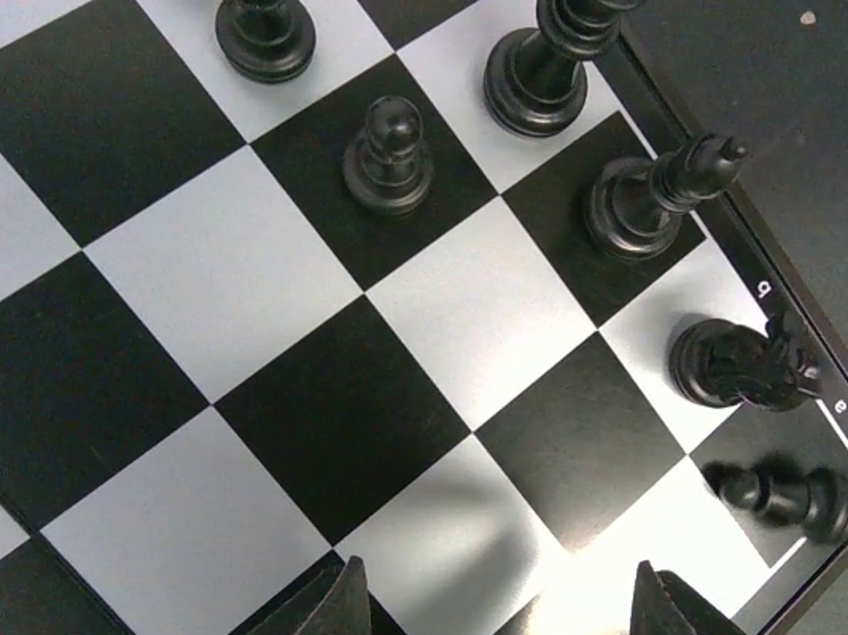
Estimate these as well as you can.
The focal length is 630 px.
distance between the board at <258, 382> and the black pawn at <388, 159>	4 centimetres
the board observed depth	10 centimetres
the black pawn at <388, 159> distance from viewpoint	9 centimetres
